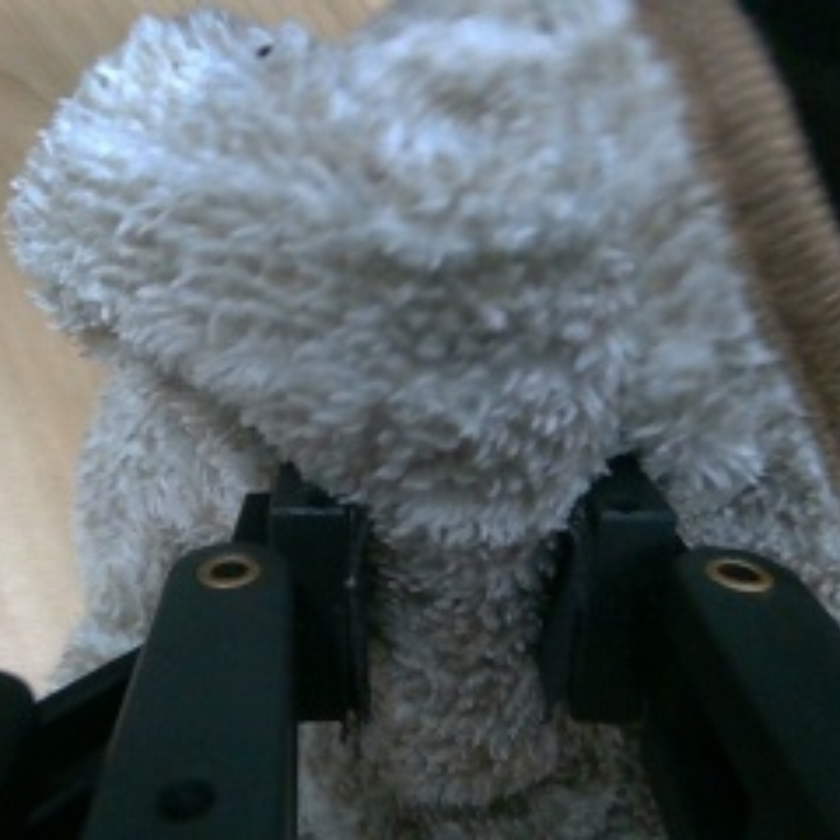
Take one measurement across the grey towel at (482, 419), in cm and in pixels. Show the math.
True span: about 10.4 cm
Edge pixels: (83, 463), (797, 386)
Span in the image = sqrt((797 - 83)^2 + (463 - 386)^2) = 718 px
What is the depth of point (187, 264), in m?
0.087
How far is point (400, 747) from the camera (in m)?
0.095
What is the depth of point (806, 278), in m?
0.087
